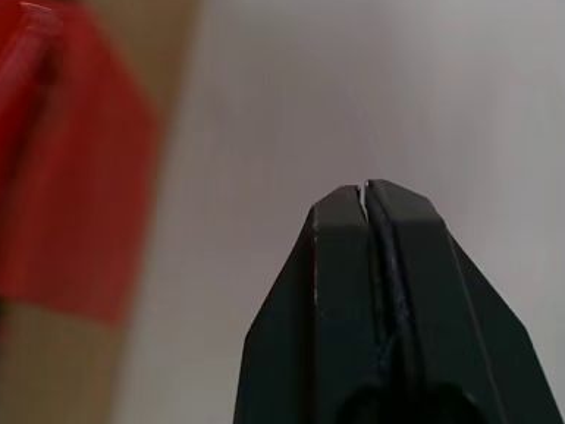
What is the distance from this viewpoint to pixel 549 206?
0.433 feet

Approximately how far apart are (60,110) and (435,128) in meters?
0.09

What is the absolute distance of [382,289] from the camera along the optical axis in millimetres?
68

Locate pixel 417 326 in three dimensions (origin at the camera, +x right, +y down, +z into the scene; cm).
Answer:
(1.4, 1.2, 6.2)

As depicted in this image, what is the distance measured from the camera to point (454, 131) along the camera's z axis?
139 millimetres

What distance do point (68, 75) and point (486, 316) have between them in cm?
7.1

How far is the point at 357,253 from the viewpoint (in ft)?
0.23

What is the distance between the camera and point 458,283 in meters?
0.07

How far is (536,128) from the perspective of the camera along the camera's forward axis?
0.448ft

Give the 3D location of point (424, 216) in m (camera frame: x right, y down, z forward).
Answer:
(0.019, 0.001, 0.075)

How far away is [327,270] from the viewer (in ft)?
0.22

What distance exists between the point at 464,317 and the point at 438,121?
86 millimetres

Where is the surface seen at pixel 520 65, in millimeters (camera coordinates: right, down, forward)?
(61, -37, 140)

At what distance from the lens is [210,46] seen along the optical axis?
5.82 inches

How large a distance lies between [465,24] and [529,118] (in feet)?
0.10

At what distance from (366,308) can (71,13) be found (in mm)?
66

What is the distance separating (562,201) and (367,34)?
0.06m

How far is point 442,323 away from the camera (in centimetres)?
6.2
